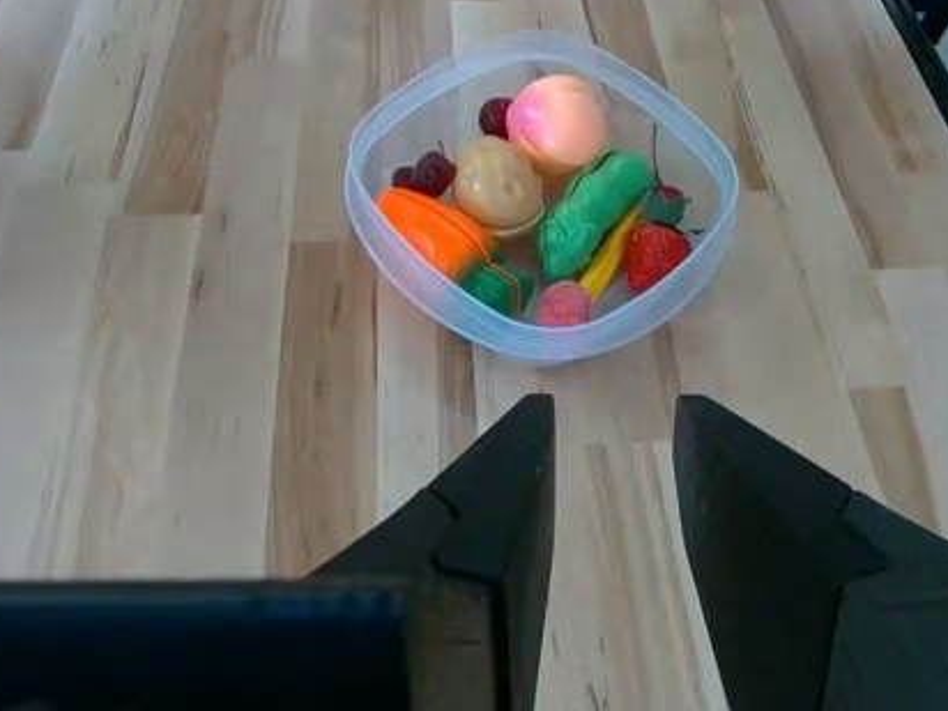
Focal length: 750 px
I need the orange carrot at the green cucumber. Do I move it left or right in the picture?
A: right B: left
A
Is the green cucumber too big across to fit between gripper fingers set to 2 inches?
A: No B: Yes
A
